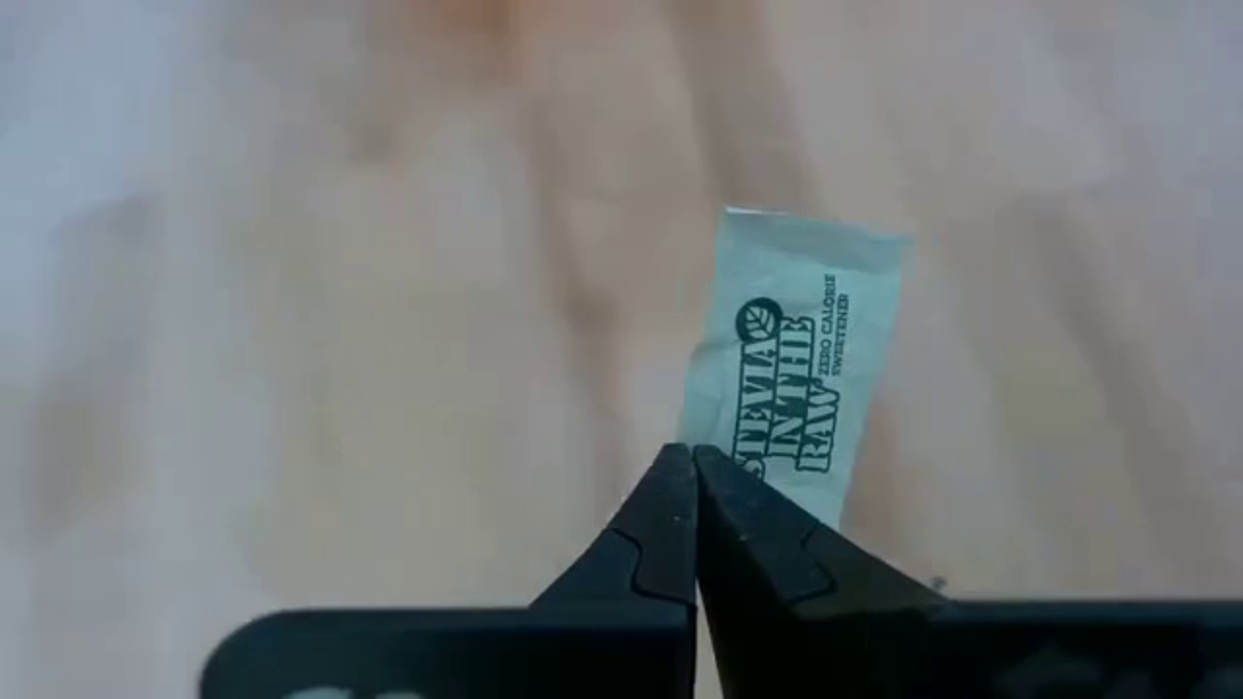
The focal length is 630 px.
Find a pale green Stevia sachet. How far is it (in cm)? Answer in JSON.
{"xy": [787, 362], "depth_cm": 11.5}
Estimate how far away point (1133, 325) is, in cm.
14.0
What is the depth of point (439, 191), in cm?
19.2
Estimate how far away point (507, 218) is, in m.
0.184
